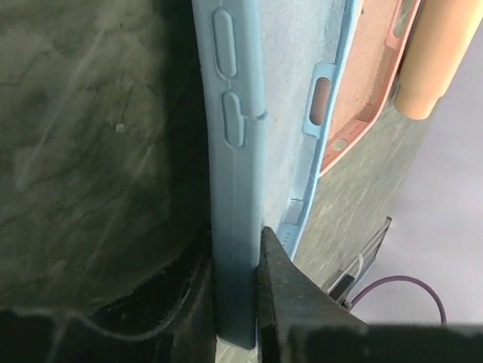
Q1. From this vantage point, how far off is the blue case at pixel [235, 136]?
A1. 3.7 inches

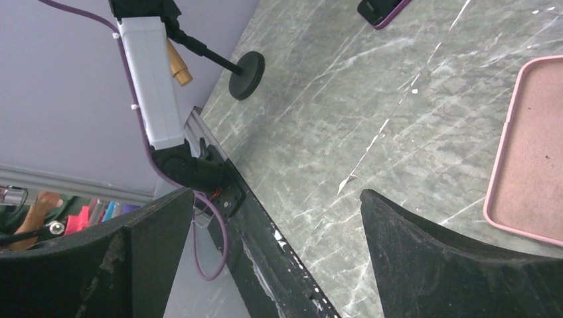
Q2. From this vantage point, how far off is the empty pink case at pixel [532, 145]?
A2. 9.4 inches

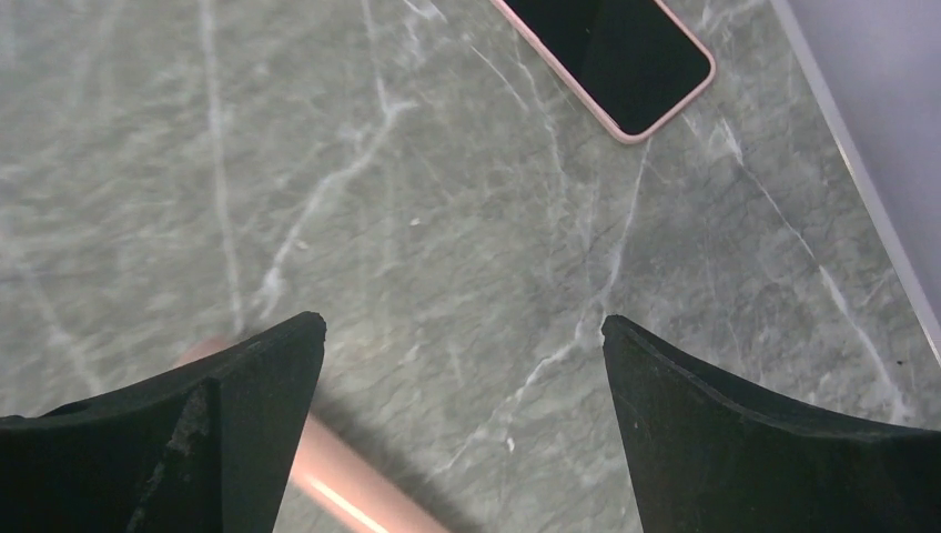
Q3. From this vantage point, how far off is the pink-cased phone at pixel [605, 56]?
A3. 11.7 inches

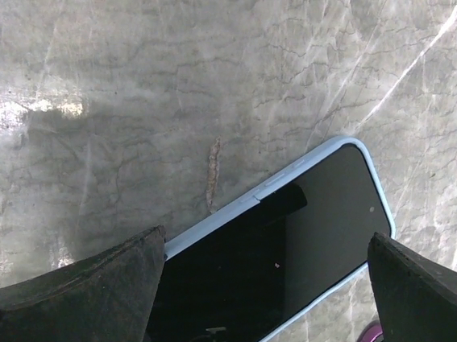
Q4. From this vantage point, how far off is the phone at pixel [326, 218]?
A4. 7.1 inches

